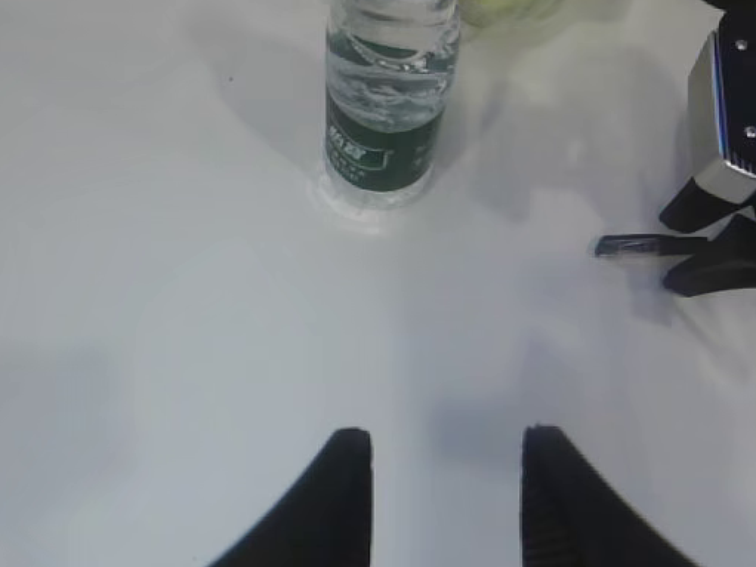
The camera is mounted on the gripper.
Which way is the bottle located at 394,31 from the fingertips, left or right, and how far? Give it in meters. Answer in JSON. Count left as positive.
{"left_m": 0.020}

The bottle located at 394,31 — how far ahead of the fingertips along the approach axis? Give it in meters. Answer in JSON.
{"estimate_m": 0.202}

